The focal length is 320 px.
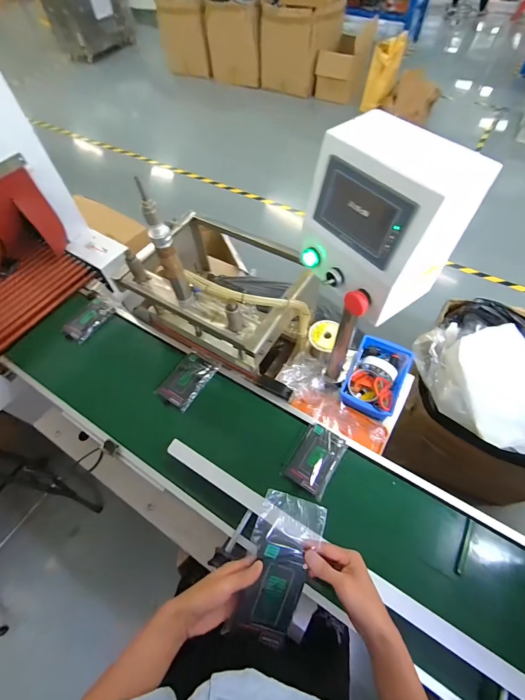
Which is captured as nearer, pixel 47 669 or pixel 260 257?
pixel 47 669

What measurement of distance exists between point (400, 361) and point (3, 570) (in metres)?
1.58

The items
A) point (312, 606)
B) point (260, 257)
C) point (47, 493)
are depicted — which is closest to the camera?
point (312, 606)

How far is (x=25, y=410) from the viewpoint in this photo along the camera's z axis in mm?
972

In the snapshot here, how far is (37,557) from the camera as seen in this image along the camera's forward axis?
1215 mm

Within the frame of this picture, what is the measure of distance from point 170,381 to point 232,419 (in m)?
0.20

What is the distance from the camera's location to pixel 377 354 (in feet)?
2.81

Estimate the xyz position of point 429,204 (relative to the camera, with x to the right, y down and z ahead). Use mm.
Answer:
(175, -152, 330)

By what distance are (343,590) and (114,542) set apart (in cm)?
120.9

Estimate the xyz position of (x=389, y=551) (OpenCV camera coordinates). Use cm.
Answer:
(25.3, 40.1, 63.0)

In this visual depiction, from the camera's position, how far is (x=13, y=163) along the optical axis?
0.83 metres

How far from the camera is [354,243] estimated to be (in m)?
0.42

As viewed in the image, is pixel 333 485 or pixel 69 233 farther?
pixel 69 233

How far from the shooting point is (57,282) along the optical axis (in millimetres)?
981

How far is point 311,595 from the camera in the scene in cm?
58.7

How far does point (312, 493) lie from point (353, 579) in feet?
0.70

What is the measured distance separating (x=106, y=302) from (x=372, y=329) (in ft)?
6.10

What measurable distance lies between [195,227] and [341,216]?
53.7 centimetres

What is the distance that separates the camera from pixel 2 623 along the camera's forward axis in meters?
1.11

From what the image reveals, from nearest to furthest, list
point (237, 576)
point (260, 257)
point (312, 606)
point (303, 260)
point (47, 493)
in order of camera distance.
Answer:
point (237, 576) → point (303, 260) → point (312, 606) → point (47, 493) → point (260, 257)

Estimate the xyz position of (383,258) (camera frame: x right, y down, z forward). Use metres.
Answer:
(0.150, -0.114, 0.390)

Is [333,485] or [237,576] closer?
[237,576]

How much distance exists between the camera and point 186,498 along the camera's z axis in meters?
0.66
